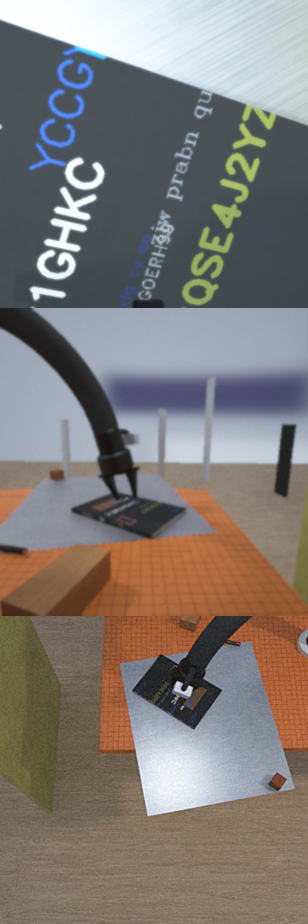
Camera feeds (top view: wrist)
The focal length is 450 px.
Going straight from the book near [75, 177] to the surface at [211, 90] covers 0.05 metres.
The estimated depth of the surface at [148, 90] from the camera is 0.13 metres.
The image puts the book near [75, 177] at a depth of 0.13 metres.
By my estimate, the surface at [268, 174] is 0.15 metres from the camera.
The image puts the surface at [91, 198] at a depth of 0.13 metres.
